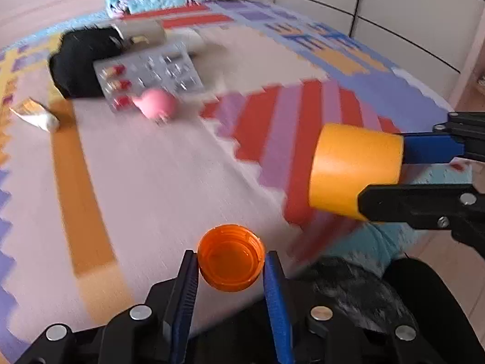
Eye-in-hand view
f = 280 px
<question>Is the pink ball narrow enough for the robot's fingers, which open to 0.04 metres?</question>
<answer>yes</answer>
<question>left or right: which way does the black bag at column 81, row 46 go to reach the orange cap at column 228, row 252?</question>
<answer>right</answer>
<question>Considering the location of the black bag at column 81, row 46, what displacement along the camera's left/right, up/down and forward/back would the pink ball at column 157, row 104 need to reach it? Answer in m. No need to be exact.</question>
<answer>0.08 to the left / 0.06 up / 0.00 back</answer>
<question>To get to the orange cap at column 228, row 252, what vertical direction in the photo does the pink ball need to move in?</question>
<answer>down</answer>
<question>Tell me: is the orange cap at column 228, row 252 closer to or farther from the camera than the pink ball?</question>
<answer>closer</answer>
